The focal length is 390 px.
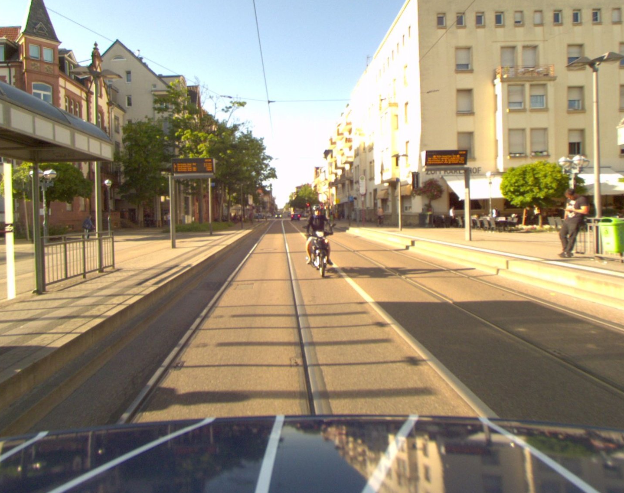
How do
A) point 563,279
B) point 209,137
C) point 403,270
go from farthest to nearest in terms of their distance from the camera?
1. point 209,137
2. point 403,270
3. point 563,279

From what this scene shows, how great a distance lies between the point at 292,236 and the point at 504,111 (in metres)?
18.6

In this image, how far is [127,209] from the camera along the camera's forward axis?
44.7 metres

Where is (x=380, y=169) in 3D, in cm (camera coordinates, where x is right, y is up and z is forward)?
(729, 846, 4343)

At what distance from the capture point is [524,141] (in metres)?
30.4

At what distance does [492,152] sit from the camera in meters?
31.0

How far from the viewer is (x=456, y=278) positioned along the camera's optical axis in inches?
383

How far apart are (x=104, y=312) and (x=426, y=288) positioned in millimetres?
6077

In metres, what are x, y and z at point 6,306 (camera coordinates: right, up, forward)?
(-4.67, -0.91, 5.72)

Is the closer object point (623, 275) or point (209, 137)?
point (623, 275)

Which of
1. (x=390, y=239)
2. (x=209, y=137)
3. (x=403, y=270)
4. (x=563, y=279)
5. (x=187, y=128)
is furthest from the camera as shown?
(x=187, y=128)

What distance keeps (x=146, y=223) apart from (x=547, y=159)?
39.7 m

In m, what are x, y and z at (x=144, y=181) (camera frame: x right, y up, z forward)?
(-17.33, 6.70, 38.79)

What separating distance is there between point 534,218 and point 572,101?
49.4 feet

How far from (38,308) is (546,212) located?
33.2 meters

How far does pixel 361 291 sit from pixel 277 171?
62967 millimetres

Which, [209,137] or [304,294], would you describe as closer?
[304,294]

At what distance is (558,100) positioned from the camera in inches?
1221

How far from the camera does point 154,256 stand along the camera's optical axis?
1332 cm

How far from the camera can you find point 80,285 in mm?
7935

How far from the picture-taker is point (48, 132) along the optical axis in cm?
455

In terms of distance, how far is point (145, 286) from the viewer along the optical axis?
7.39m

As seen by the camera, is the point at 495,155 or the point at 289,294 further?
the point at 495,155
